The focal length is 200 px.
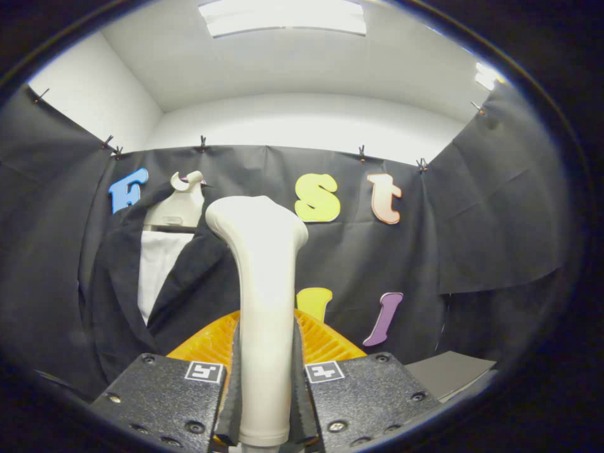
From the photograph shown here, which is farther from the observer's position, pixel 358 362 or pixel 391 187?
pixel 391 187

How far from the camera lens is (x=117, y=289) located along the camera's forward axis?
209 millimetres

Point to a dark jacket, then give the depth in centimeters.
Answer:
[119,296], 20.5 centimeters

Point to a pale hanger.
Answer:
(182, 201)

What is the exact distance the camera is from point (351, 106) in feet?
4.665

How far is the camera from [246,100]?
164.0 centimetres

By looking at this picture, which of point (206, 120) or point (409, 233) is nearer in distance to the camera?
point (409, 233)

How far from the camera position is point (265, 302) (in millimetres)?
104

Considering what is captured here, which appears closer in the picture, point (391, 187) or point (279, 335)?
point (279, 335)

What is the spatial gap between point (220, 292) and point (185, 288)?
0.187 ft

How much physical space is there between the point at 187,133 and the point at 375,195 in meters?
1.689

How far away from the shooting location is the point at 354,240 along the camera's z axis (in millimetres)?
798

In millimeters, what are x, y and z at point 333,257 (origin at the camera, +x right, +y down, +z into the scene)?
(124, 135, 764)

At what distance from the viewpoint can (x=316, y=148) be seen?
3.302 feet

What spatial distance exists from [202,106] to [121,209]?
2.114 metres

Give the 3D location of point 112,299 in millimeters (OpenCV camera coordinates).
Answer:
(-320, 150, 209)

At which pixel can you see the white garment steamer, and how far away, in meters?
(259,277), 0.112 meters

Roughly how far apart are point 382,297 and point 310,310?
308 mm

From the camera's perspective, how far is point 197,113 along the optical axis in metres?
1.587

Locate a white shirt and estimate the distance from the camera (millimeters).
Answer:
(156, 270), 269 millimeters

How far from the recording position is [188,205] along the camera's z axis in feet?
1.111
